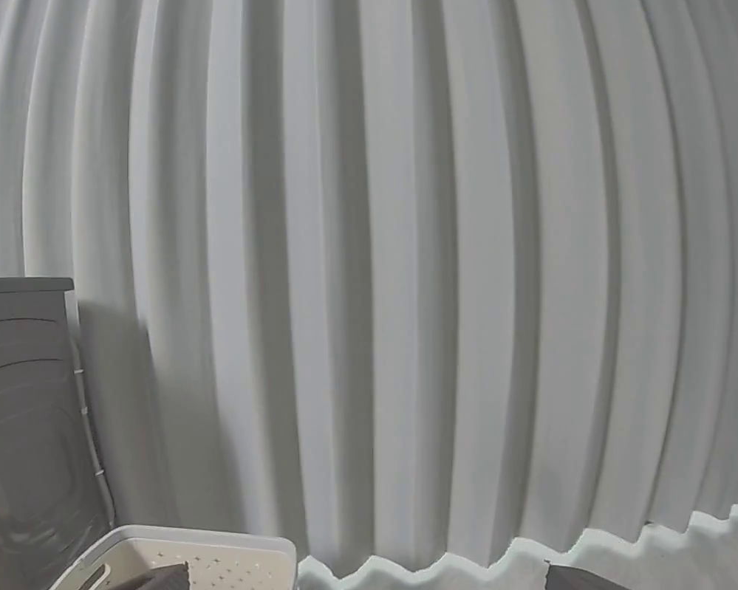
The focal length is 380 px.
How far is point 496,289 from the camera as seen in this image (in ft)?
2.80

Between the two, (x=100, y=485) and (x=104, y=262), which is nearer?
(x=100, y=485)

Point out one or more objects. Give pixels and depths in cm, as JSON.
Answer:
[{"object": "basket", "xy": [227, 571], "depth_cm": 55.5}]

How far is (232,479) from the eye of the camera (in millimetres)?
918

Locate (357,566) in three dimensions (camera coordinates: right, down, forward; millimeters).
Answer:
(-30, 734, 879)

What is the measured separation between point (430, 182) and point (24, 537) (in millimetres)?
1109

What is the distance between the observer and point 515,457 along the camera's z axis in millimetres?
862

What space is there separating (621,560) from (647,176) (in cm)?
104.8

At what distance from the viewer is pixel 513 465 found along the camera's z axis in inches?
33.85

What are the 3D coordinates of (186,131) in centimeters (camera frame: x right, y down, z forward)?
(-44.3, -42.0, 88.8)

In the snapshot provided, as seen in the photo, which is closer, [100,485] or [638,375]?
[100,485]

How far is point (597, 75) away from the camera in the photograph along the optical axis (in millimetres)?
816

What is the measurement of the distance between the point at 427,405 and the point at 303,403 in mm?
299

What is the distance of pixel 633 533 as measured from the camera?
0.85 metres

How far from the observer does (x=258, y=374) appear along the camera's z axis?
0.85 metres

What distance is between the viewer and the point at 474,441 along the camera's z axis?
881 millimetres

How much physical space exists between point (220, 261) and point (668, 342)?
1.12 m
